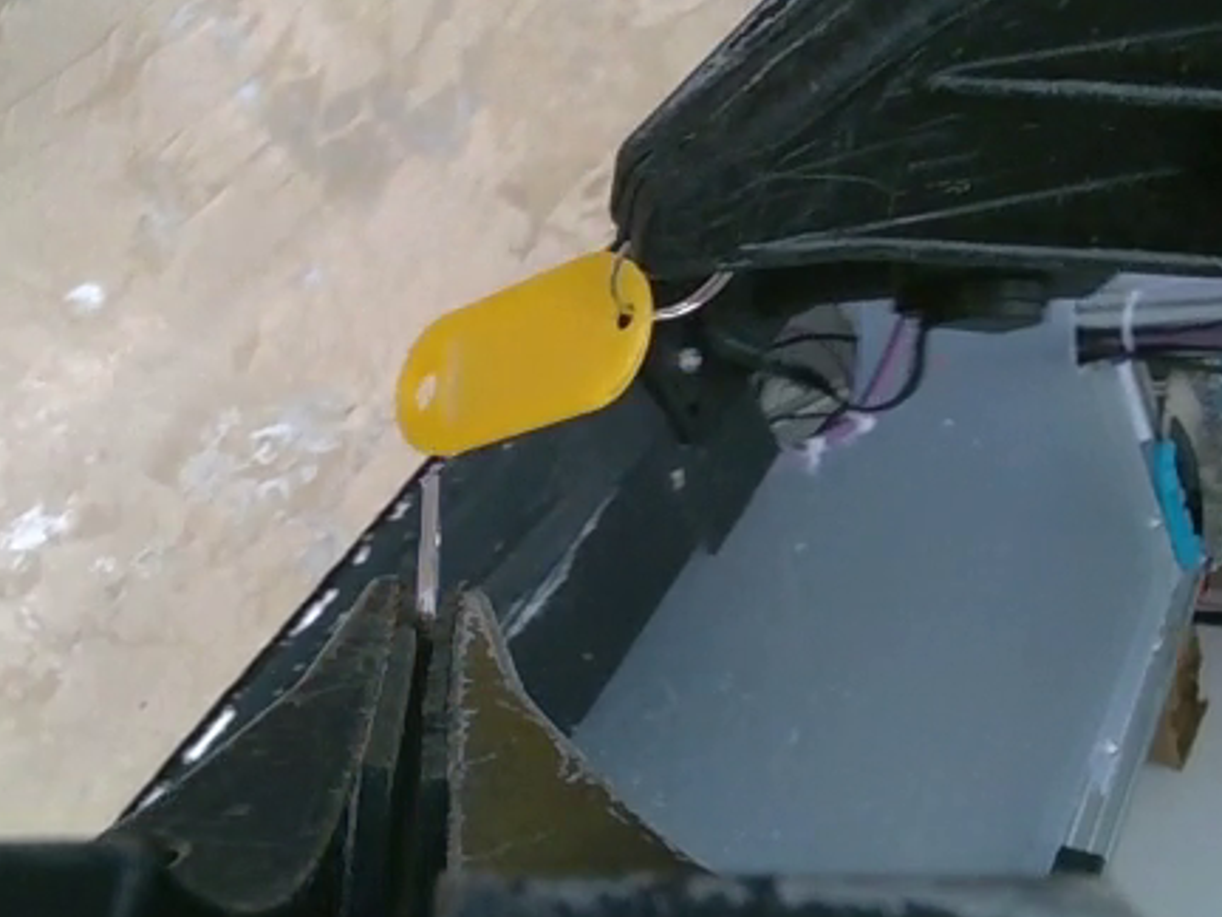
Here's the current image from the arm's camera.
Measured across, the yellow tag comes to 18 mm.
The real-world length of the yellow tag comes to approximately 37 mm.
